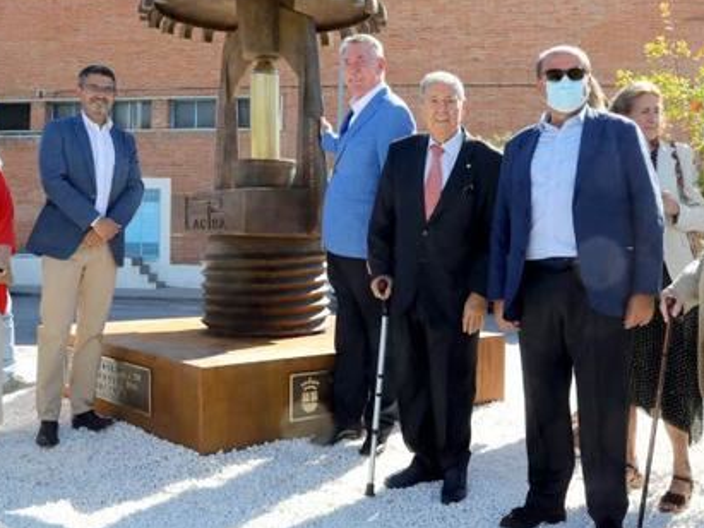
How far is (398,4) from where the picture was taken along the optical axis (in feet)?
75.2

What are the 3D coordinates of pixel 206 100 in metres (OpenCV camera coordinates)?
(-3.71, -4.18, 23.73)

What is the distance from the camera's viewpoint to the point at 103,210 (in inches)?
197

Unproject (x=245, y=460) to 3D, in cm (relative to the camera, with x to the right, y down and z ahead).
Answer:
(-51, 95, 449)

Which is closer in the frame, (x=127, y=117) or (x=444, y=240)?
(x=444, y=240)

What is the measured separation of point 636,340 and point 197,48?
68.3 feet

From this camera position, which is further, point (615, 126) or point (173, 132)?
point (173, 132)

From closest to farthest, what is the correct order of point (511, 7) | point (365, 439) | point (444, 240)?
1. point (444, 240)
2. point (365, 439)
3. point (511, 7)

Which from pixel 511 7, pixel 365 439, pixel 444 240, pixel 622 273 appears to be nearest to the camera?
pixel 622 273

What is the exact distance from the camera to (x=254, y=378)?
15.4ft

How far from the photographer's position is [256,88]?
547 centimetres

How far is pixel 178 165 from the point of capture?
23875mm

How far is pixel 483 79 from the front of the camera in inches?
887

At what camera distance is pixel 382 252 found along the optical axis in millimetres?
4232

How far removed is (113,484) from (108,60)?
21.7 metres

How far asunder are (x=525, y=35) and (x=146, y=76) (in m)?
9.64

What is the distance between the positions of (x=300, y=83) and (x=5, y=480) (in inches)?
103

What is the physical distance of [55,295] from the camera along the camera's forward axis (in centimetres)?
490

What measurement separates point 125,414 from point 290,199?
1.51m

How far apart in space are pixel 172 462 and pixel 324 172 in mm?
1973

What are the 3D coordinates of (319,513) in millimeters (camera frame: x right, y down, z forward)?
(-133, 1020, 3799)

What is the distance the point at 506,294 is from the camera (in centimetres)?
362

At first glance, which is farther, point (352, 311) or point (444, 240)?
point (352, 311)
